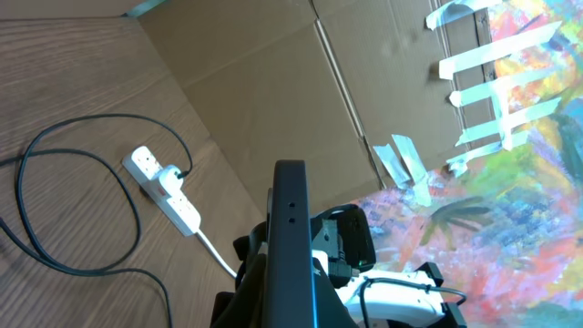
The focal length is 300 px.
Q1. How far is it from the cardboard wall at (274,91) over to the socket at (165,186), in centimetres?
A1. 45.9 centimetres

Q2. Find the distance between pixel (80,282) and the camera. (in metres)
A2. 0.385 metres

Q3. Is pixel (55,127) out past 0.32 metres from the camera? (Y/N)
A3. Y

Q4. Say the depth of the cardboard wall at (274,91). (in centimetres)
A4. 88.3 centimetres

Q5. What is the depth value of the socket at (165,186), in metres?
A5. 0.551 metres

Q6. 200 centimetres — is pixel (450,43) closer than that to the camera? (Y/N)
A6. Y

